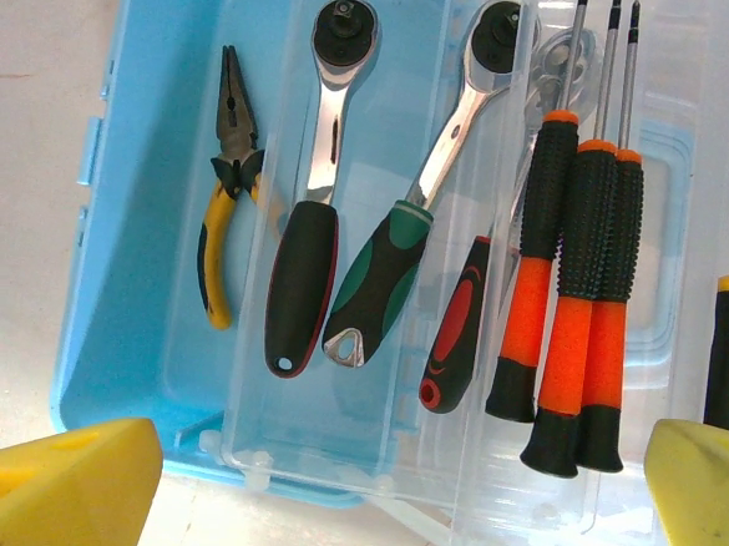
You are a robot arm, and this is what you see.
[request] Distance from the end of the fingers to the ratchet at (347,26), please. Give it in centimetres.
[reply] 15.7
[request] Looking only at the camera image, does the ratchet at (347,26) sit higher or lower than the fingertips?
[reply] higher
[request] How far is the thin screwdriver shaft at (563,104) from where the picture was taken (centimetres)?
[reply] 16.2
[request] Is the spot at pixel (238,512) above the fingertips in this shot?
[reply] no
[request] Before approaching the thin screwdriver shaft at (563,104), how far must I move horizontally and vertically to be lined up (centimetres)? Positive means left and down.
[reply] (-5.3, -4.9)
